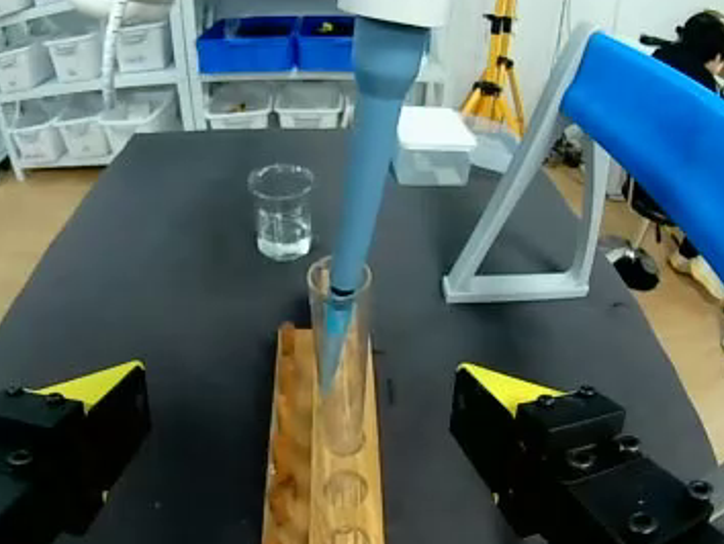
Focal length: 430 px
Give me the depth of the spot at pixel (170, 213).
~49.8 cm
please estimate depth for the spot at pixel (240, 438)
~29.7 cm
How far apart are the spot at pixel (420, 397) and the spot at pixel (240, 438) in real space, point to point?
~14.3 cm
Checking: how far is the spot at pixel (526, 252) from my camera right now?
~48.2 cm
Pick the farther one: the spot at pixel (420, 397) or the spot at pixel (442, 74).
the spot at pixel (442, 74)
